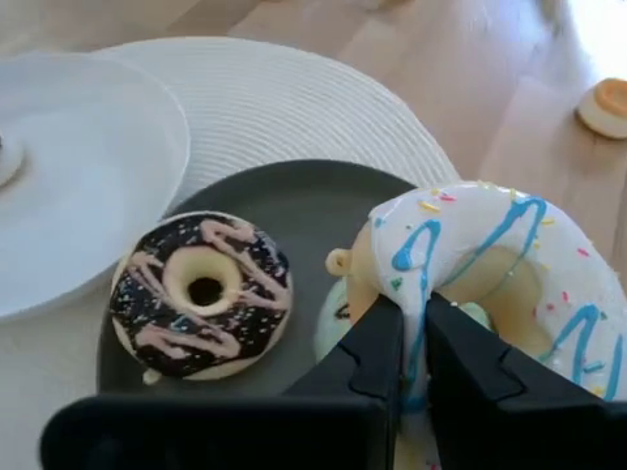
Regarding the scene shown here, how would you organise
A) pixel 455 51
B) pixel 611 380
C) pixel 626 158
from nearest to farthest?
pixel 611 380 → pixel 626 158 → pixel 455 51

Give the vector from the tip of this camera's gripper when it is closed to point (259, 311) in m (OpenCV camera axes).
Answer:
(-0.044, 0.013, 0.079)

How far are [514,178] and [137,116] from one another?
0.798ft

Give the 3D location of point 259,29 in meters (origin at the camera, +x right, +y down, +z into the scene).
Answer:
(-0.042, -0.164, 0.344)

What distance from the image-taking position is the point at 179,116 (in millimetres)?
267

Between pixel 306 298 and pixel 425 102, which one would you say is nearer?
pixel 306 298

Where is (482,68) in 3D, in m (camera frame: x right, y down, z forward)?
(0.132, -0.130, 0.320)

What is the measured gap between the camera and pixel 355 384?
6.1cm

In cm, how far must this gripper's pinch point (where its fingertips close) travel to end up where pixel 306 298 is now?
11.8

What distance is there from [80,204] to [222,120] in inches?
3.94

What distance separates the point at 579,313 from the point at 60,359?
0.22 metres

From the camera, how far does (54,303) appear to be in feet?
0.67

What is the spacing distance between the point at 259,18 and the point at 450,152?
19.5cm

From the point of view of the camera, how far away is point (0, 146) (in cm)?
26.7

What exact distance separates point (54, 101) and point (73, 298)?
0.15 meters

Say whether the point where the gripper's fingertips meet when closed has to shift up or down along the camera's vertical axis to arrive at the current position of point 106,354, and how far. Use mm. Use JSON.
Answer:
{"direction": "down", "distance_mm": 31}

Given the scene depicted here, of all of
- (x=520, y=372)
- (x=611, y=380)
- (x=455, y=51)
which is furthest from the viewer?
(x=455, y=51)

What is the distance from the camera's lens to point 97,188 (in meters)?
0.26

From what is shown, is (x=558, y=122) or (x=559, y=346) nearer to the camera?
(x=559, y=346)

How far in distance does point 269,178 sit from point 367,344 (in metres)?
0.18

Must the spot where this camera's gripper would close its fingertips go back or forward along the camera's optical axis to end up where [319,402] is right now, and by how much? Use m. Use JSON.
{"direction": "back", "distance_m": 0.072}

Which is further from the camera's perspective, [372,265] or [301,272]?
[301,272]

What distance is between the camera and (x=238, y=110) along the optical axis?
297 millimetres

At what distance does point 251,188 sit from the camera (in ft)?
0.79

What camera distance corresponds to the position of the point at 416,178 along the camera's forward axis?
26.5 cm

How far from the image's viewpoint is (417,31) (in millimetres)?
344

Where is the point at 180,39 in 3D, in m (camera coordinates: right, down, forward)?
(-0.100, -0.148, 0.333)
